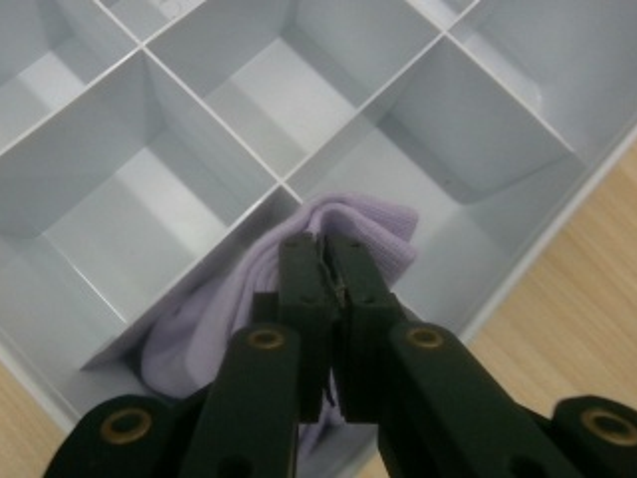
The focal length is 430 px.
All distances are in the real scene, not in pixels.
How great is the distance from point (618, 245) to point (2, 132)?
276mm

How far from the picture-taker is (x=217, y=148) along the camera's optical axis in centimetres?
14.8

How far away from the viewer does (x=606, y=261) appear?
209 mm

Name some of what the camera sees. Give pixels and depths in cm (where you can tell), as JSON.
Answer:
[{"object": "lilac cloth", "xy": [225, 307]}, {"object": "divider wall", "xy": [200, 263], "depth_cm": 11.9}]

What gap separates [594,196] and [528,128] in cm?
8.4

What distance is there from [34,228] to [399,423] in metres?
0.151

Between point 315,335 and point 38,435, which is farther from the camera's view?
point 38,435

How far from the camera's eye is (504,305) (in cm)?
19.6

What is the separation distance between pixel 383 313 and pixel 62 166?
124 mm

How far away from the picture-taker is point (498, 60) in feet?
0.710

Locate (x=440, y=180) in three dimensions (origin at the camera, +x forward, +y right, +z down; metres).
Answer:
(0.198, 0.054, -0.026)

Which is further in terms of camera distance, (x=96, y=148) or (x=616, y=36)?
(x=616, y=36)

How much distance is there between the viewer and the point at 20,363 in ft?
0.280

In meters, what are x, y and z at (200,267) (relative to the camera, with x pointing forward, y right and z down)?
(0.111, -0.031, 0.008)

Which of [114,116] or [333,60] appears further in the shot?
[333,60]

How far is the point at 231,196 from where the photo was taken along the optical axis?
0.584ft

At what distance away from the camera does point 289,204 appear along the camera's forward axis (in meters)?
0.130

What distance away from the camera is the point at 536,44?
0.674 ft
